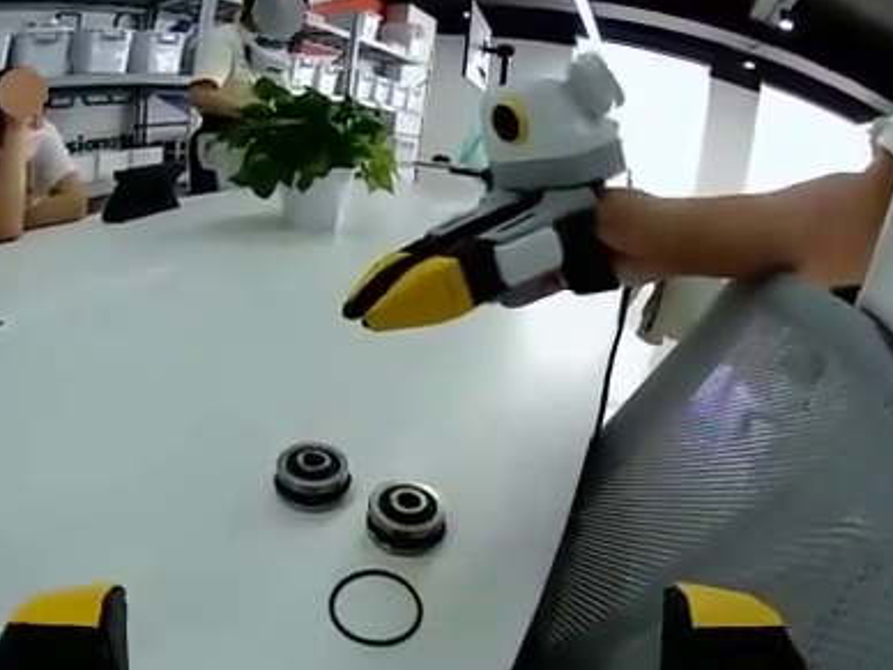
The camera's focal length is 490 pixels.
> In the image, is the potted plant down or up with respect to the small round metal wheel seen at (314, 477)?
up
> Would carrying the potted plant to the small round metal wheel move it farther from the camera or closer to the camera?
closer
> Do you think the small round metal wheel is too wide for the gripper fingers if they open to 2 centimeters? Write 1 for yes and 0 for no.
1
